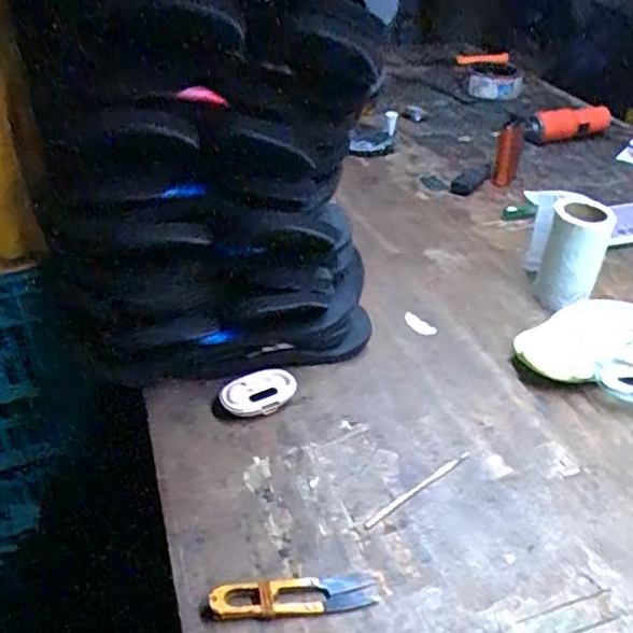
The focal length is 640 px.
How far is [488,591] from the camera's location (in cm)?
40.6

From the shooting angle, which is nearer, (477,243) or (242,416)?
(242,416)

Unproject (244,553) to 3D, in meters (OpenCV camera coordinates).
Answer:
(-0.048, 0.158, 0.426)

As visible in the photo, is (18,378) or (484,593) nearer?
(484,593)

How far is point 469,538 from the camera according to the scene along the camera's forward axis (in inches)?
17.28

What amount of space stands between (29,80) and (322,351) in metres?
0.311

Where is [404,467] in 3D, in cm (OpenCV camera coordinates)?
(6.7, 11.5, 48.7)

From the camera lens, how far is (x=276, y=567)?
41.9 centimetres

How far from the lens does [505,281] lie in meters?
0.694

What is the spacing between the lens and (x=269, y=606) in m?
0.391

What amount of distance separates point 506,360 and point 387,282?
15.7cm

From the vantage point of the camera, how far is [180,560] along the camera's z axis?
0.422 meters

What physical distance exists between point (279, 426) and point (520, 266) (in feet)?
1.194

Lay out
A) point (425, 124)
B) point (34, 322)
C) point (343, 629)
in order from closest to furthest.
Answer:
point (343, 629), point (34, 322), point (425, 124)

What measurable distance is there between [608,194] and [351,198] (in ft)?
1.152

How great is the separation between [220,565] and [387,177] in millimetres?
603

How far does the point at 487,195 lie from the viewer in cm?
84.6

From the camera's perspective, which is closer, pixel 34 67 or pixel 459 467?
pixel 34 67

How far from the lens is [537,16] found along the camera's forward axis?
5.932ft

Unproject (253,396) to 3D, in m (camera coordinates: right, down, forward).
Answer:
(-0.052, 0.066, 0.528)

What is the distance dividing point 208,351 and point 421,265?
0.283 meters

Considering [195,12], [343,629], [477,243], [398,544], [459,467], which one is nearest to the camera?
[195,12]

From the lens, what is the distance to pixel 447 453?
0.499 m
